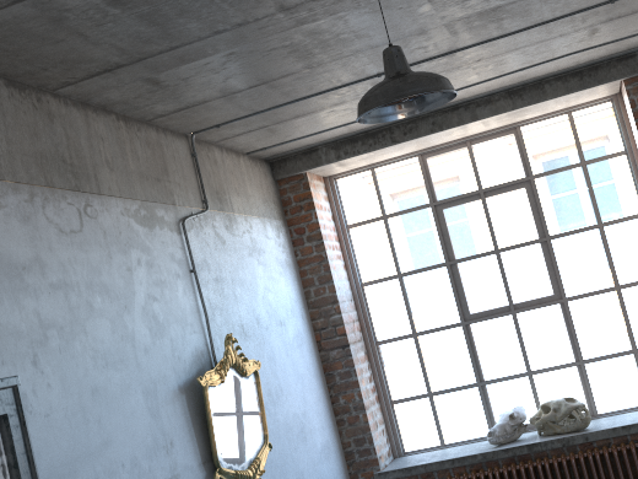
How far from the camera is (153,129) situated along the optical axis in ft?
25.0

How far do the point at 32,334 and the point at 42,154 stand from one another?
112cm

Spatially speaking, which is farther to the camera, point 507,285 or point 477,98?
point 507,285

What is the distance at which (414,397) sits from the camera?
10842mm

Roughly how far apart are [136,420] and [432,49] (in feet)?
10.8

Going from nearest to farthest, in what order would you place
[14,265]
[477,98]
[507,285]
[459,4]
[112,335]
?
1. [14,265]
2. [112,335]
3. [459,4]
4. [477,98]
5. [507,285]

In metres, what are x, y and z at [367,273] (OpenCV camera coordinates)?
(0.48, 0.34, 11.02)

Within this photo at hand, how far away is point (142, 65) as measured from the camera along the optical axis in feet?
20.1

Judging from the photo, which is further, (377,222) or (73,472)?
(377,222)

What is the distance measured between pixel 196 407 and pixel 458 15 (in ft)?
9.79

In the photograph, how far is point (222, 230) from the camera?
8497 mm

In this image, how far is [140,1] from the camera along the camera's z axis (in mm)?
5080

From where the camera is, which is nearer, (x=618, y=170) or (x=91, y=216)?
(x=91, y=216)

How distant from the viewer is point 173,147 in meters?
7.90

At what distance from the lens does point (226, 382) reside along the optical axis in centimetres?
741

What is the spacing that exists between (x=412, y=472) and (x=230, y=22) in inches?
216

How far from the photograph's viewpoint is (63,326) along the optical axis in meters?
5.57

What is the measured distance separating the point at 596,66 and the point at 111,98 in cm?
479

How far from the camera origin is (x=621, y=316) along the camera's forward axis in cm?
1042

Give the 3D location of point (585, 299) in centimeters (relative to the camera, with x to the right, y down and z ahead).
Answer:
(249, 56, 1051)

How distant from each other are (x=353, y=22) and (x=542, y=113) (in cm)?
448

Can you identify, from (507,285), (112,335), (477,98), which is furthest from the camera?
(507,285)

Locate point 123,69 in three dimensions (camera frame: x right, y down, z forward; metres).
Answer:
(-1.11, -0.97, 6.10)
